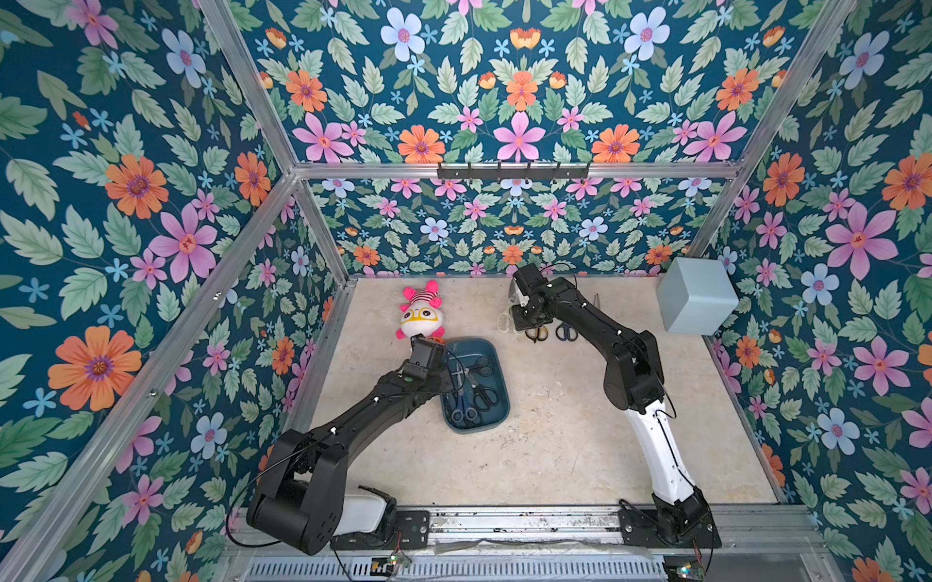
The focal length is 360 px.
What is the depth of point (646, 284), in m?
1.227
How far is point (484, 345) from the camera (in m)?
0.968
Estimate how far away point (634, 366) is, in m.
0.658
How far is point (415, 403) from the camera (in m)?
0.644
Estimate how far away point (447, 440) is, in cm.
88.0
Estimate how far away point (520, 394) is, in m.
0.955
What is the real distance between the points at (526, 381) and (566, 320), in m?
0.315
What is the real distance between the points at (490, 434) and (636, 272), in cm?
77.9
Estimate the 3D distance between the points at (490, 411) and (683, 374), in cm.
55.2
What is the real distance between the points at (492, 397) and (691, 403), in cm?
52.6
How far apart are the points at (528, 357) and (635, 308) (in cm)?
40.0
